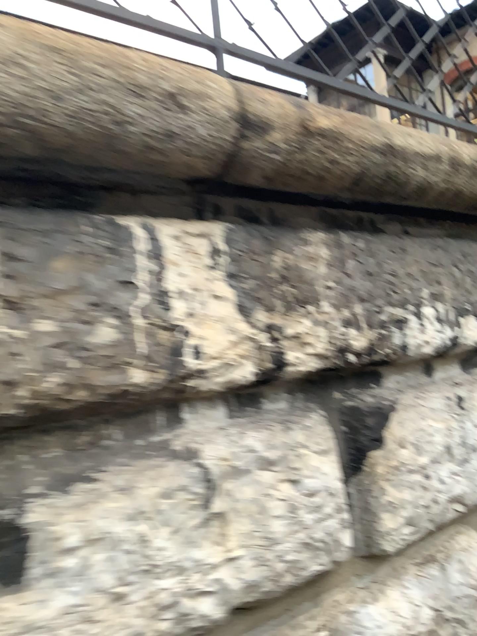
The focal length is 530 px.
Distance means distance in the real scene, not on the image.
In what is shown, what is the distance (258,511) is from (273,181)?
67 cm

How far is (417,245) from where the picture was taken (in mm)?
1466

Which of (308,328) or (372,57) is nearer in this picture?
(308,328)

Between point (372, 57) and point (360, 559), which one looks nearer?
point (360, 559)

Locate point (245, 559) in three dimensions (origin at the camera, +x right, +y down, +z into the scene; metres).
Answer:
(0.02, 0.45, 0.97)

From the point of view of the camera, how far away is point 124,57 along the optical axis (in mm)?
829

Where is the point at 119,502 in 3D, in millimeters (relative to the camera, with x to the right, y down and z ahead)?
(-188, 304, 845)

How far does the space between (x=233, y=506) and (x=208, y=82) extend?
0.76 m

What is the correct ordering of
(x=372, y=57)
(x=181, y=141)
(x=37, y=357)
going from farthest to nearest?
(x=372, y=57) > (x=181, y=141) > (x=37, y=357)

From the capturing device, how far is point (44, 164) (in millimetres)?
867

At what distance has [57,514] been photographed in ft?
2.59

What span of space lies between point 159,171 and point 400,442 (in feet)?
2.84

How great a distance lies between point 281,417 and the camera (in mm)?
1121

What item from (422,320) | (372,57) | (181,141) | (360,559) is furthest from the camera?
(372,57)

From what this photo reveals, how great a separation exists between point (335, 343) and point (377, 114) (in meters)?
0.71

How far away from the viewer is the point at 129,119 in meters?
0.83

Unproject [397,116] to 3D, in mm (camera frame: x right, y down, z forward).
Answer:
(465, -564, 1540)

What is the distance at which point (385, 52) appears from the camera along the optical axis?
161 centimetres

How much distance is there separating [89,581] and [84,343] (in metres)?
0.36

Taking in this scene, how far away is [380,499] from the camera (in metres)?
1.25

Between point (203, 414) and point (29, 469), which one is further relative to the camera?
point (203, 414)

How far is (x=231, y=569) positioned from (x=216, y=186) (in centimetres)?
76

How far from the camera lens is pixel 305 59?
1.39 m
